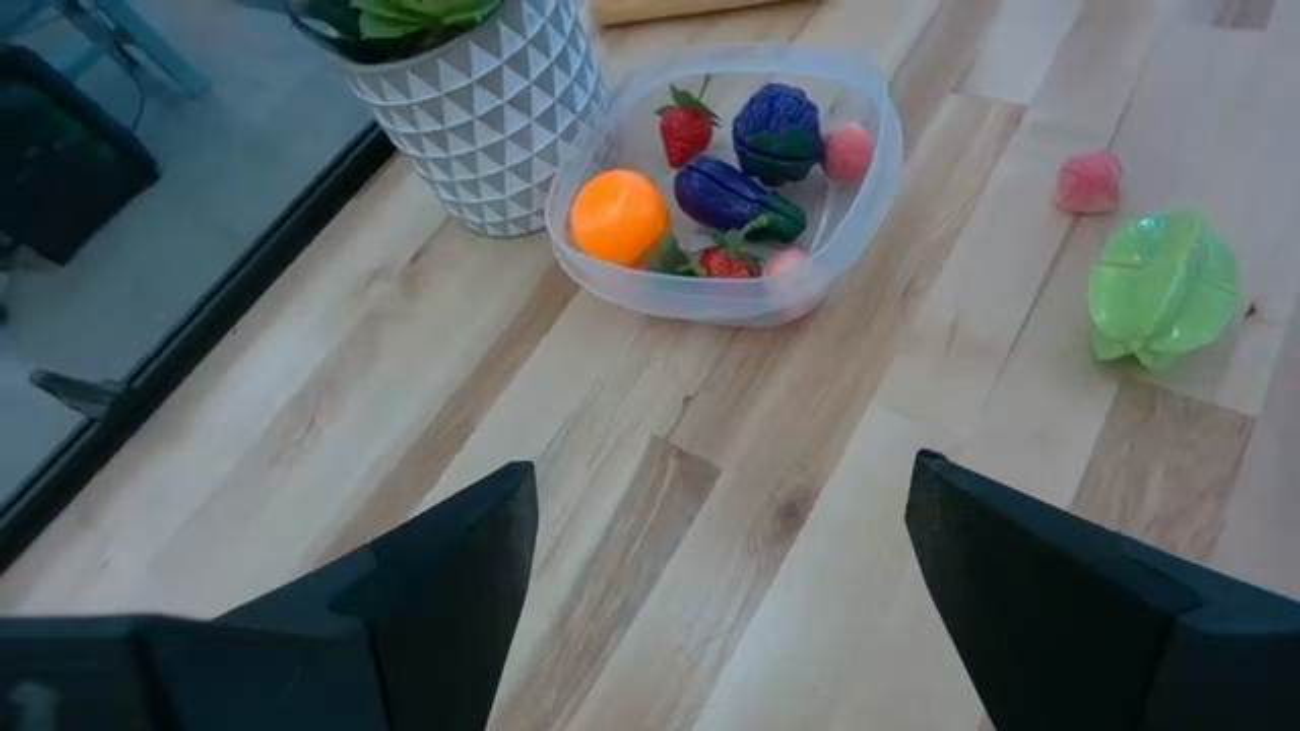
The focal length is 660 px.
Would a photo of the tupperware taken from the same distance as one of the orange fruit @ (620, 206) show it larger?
Yes.
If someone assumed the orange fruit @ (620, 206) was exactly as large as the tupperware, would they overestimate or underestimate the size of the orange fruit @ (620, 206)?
Overestimate.
